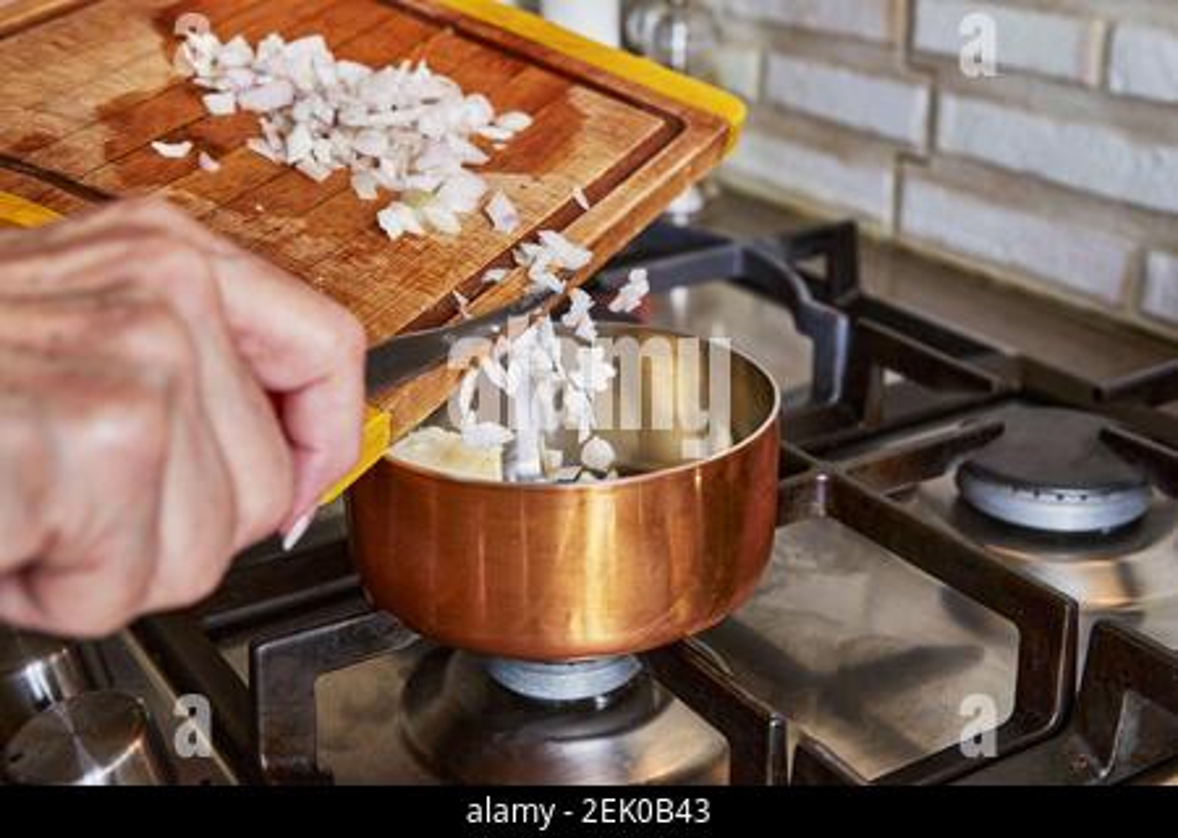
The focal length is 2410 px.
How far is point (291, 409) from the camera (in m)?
0.699
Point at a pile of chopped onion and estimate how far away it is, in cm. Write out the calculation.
Pixel: (357, 124)
Edges: (179, 51), (517, 213)
Span in pixels = sqrt((517 - 179)^2 + (213 - 51)^2) = 375 px
Physical span: about 14.1 cm
Depth = focal length * physical span / span in pixels = 2410 * 14.1 / 375 = 90.6 cm
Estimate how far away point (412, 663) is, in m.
0.851
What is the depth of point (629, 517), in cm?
74.9
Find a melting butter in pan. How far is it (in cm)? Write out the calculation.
Pixel: (448, 454)
Edges: (396, 443), (501, 467)
Span in pixels = sqrt((501 - 396)^2 + (467 - 443)^2) = 108 px
Physical span: about 3.7 cm
Depth = focal length * physical span / span in pixels = 2410 * 3.7 / 108 = 82.6 cm
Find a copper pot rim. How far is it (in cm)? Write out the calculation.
Pixel: (619, 480)
Edges: (383, 464), (776, 396)
Span in pixels = sqrt((776 - 383)^2 + (464 - 396)^2) = 399 px
Physical span: about 12.4 cm
Depth = focal length * physical span / span in pixels = 2410 * 12.4 / 399 = 74.9 cm
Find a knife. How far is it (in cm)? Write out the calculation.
Pixel: (420, 362)
Edges: (320, 501), (545, 289)
Span in pixels = sqrt((545 - 320)^2 + (501 - 289)^2) = 309 px
Physical span: about 10.0 cm
Depth = focal length * physical span / span in pixels = 2410 * 10.0 / 309 = 78.0 cm
